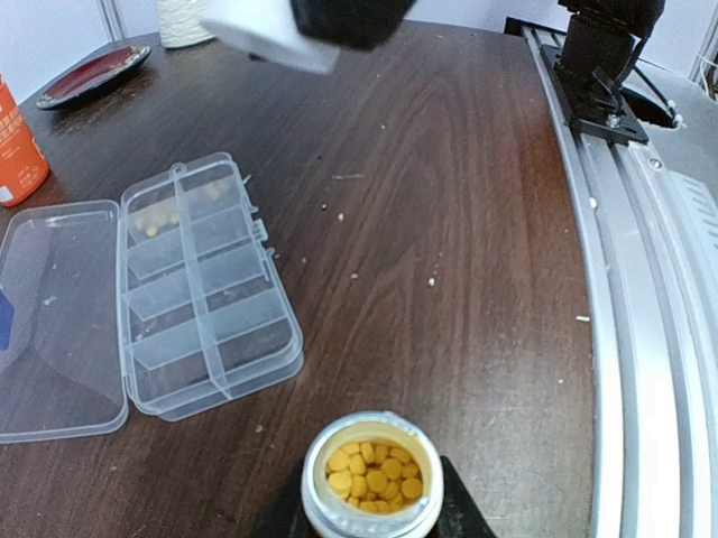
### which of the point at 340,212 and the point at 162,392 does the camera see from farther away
The point at 340,212.

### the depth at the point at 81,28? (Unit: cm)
About 44.4 centimetres.

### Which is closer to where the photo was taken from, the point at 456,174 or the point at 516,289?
The point at 516,289.

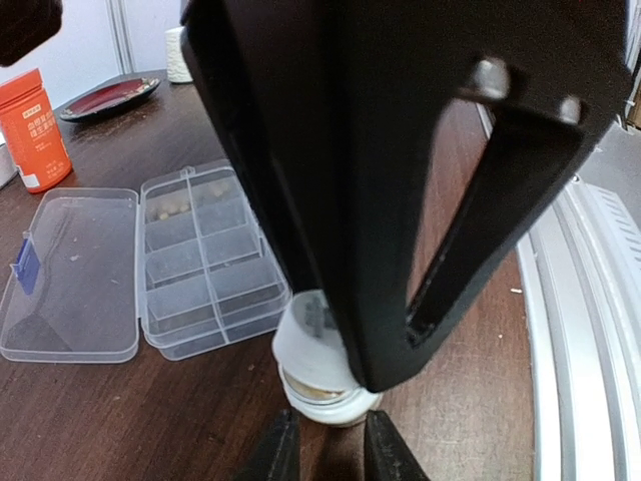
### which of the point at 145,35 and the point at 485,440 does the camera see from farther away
The point at 145,35.

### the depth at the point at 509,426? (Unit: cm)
About 10.7 centimetres.

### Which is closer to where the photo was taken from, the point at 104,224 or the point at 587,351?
The point at 587,351.

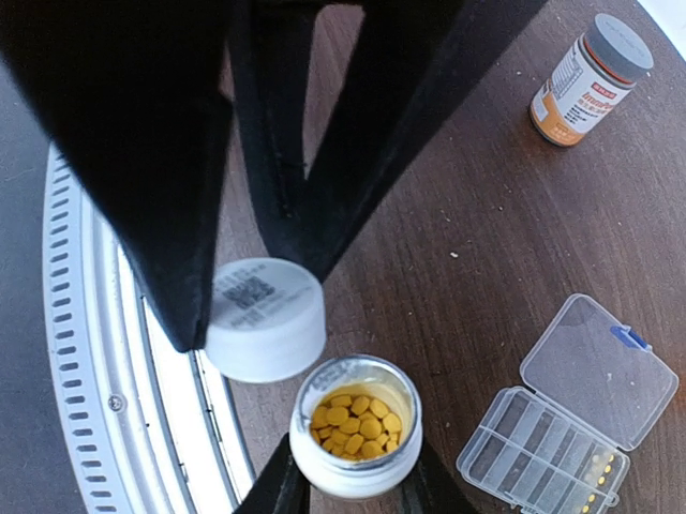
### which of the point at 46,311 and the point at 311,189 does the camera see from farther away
The point at 46,311.

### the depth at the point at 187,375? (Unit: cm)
About 19.4 centimetres.

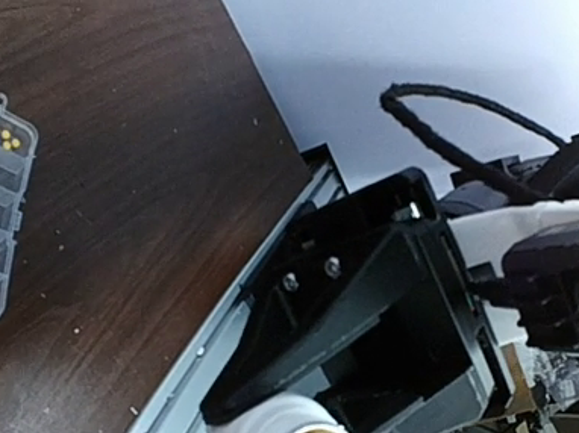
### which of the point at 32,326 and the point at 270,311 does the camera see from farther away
The point at 32,326.

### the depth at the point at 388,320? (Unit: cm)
About 17.4 centimetres.

